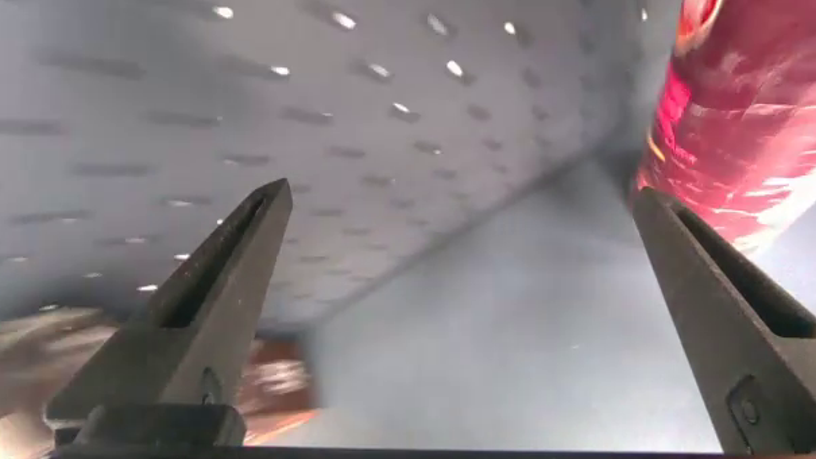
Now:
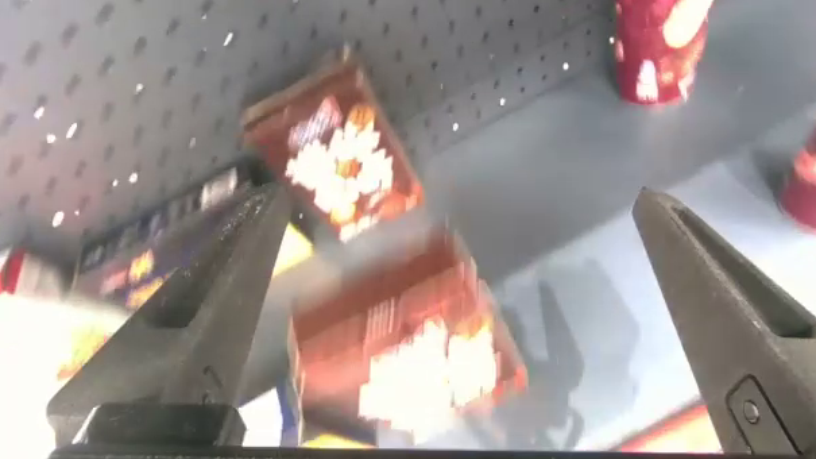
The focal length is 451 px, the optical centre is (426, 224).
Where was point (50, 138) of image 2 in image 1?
out of view
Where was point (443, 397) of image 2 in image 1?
out of view
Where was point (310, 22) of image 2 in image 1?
out of view
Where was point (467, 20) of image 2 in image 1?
[342, 164]
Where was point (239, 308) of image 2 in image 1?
on the gripper
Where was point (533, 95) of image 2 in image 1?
[496, 211]
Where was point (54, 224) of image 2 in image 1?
out of view
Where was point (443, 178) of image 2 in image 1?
[352, 365]
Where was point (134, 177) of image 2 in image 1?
out of view
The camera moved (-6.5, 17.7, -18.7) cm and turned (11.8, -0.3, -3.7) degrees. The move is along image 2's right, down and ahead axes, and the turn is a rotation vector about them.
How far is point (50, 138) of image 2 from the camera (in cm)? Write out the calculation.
In image 1: out of view, so can't triangulate
Depth ≈ 30.2 cm
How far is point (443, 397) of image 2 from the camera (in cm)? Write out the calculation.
In image 1: out of view, so can't triangulate
Depth ≈ 26.7 cm
